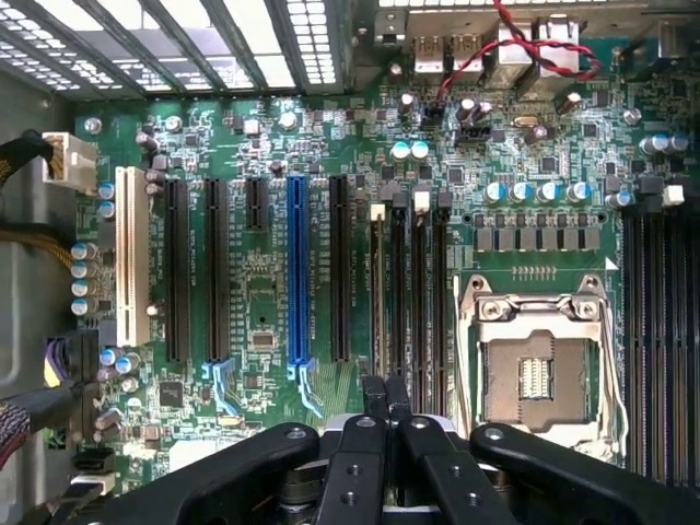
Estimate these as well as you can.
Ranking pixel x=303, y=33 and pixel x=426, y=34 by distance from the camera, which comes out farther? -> pixel x=426, y=34
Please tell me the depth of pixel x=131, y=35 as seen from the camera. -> 6.3 inches
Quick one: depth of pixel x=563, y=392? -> 8.3 inches
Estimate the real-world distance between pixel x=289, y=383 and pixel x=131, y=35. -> 6.5 inches
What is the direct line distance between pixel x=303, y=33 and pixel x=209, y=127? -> 3.2 inches
